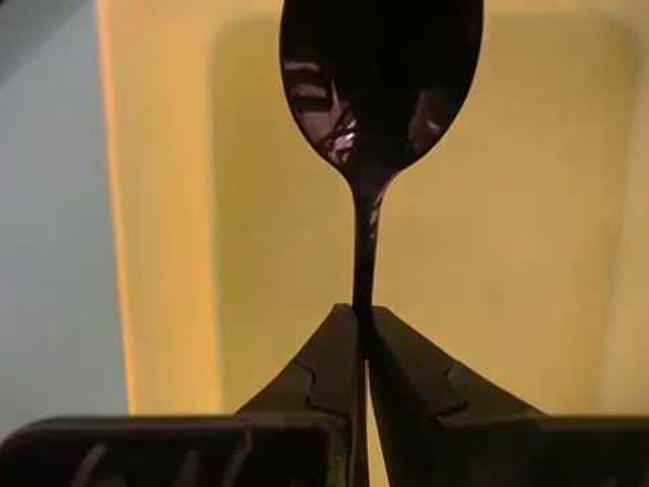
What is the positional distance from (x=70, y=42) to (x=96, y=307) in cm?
11.0

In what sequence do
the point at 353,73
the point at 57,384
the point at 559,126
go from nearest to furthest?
1. the point at 353,73
2. the point at 559,126
3. the point at 57,384

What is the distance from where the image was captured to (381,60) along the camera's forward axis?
0.082 metres

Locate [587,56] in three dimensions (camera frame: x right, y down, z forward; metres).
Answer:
(0.100, -0.071, 0.166)

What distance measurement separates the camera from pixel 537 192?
17.6cm

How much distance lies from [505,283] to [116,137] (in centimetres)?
17.1

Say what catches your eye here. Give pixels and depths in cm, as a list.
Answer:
- black spoon (381, 81): 8.3 cm

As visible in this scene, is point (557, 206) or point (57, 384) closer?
point (557, 206)

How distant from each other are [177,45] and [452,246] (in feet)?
0.445

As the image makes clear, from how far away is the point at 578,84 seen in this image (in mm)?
168

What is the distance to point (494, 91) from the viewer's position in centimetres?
16.9

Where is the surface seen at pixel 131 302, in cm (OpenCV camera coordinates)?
(-8.4, 2.6, 19.1)

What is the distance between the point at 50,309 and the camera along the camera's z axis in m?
0.191

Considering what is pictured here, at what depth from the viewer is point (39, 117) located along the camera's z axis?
0.582ft

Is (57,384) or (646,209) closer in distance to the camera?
(646,209)

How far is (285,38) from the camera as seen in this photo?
8.3 cm

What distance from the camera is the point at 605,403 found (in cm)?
19.1
